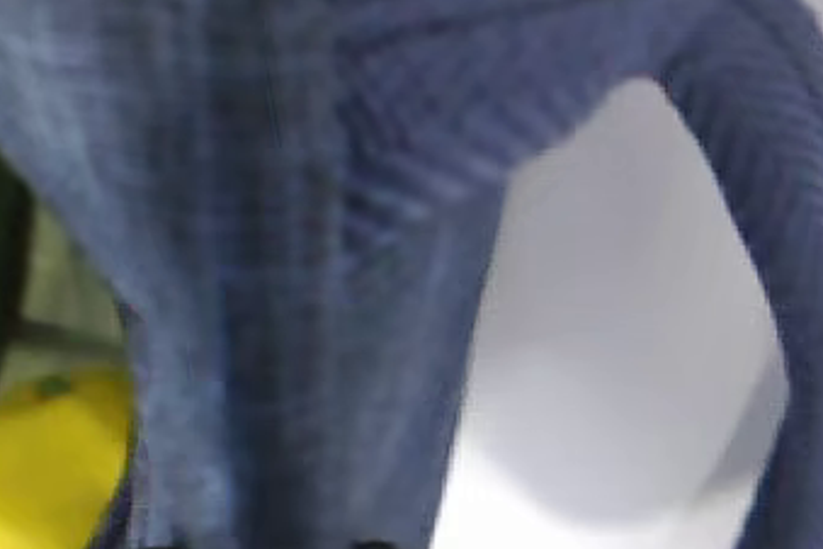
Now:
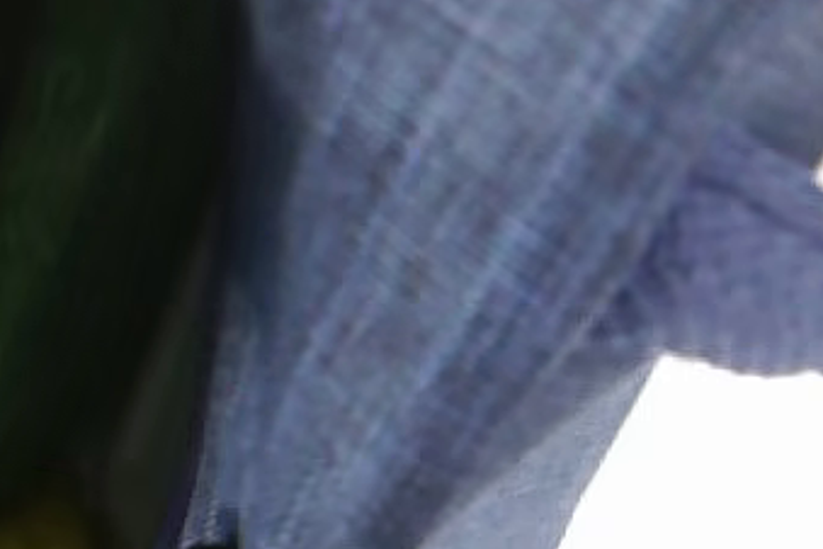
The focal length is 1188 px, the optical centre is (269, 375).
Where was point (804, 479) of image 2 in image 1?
out of view
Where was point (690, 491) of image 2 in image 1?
out of view
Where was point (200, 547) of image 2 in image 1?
on the gripper
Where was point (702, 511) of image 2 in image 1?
out of view
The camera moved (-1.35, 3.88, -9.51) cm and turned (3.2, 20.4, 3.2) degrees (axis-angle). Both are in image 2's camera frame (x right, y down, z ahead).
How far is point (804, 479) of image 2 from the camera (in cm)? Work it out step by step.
Match in image 1: out of view, so can't triangulate
Depth by eye ≈ 26.4 cm
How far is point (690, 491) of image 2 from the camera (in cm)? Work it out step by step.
Match in image 1: out of view, so can't triangulate
Depth by eye ≈ 27.4 cm
